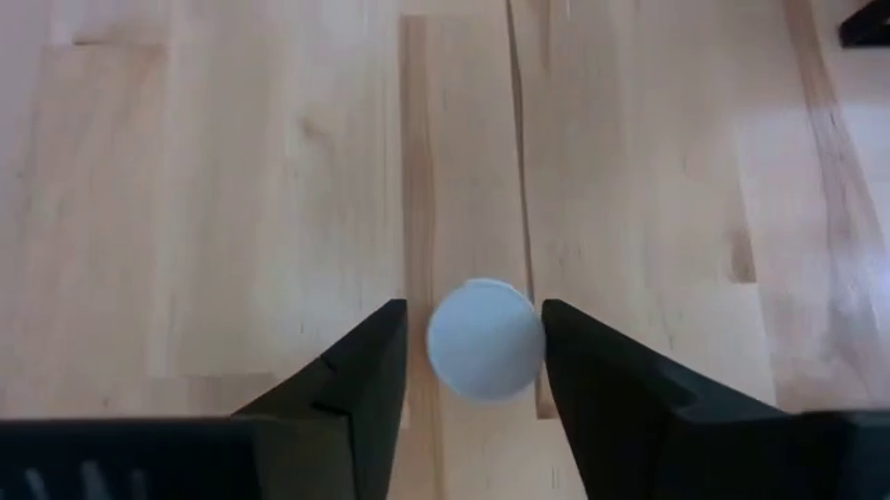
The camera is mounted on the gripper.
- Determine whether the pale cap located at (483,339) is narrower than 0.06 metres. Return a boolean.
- true
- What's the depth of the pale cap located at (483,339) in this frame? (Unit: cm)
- approximately 10.2 centimetres
